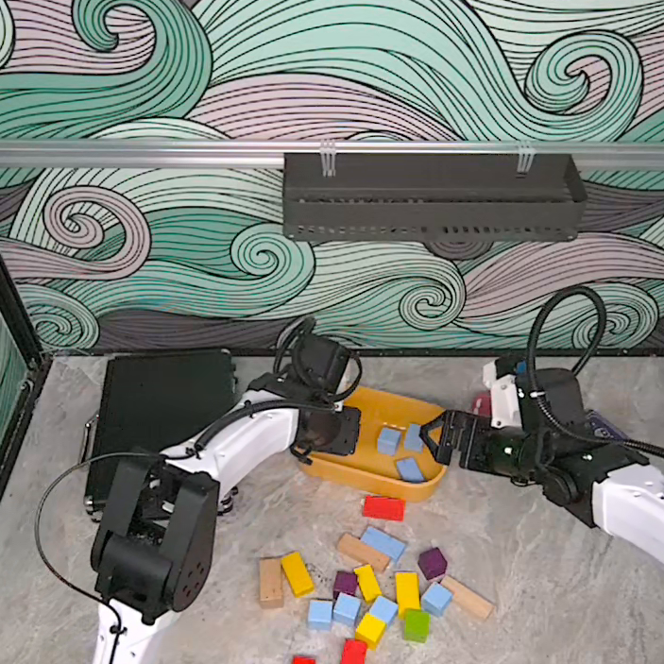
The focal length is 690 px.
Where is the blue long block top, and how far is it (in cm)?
(383, 541), 98.0 cm
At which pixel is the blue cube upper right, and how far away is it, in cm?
(437, 598), 91.2 cm
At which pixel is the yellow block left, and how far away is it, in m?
(295, 565), 0.961 m
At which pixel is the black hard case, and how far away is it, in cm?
(155, 407), 107.9 cm
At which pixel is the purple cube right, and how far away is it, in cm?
(432, 563), 96.4 cm
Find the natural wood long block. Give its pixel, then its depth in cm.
(468, 598), 92.8 cm
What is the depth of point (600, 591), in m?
0.95
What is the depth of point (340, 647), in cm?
89.2
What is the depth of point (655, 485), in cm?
60.9
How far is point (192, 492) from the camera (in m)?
0.58
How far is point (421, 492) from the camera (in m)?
1.02
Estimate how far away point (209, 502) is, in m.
0.58
